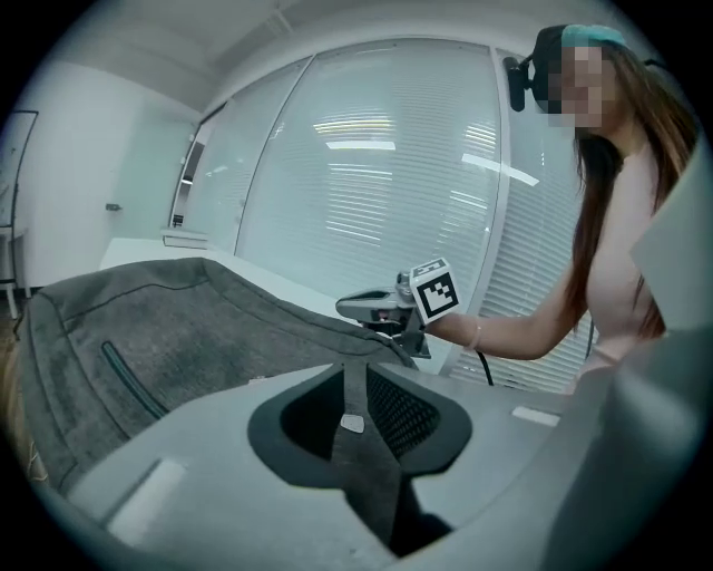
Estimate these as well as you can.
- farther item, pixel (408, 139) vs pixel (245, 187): pixel (245, 187)
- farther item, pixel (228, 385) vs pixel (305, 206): pixel (305, 206)
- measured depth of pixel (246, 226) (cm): 77.1
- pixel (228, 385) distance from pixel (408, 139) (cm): 77.8
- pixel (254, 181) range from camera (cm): 74.4
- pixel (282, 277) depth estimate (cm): 68.0
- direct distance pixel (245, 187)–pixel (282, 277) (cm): 58.9
